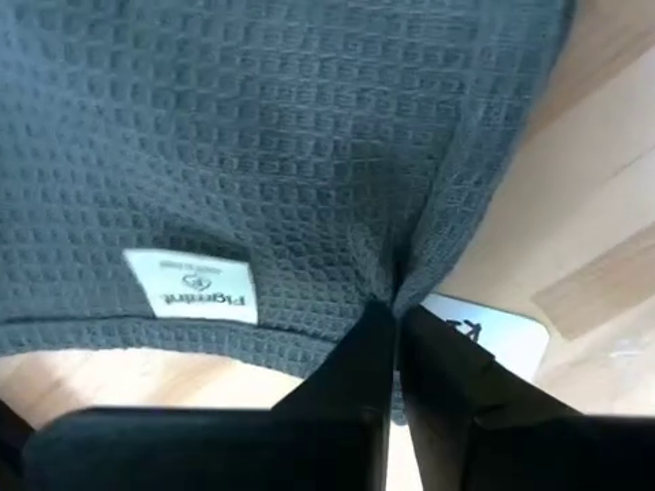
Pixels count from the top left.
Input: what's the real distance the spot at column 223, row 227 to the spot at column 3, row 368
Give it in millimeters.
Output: 102
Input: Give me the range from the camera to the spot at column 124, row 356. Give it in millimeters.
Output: 135
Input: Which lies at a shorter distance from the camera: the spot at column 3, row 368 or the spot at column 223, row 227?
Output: spot at column 223, row 227
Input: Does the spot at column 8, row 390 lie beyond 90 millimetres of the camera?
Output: yes
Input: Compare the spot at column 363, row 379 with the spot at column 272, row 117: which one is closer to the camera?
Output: spot at column 363, row 379
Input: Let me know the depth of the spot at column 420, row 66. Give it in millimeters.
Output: 90
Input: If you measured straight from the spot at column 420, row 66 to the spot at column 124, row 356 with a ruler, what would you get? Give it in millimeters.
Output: 116
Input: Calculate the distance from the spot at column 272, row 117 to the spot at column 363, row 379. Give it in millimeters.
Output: 59
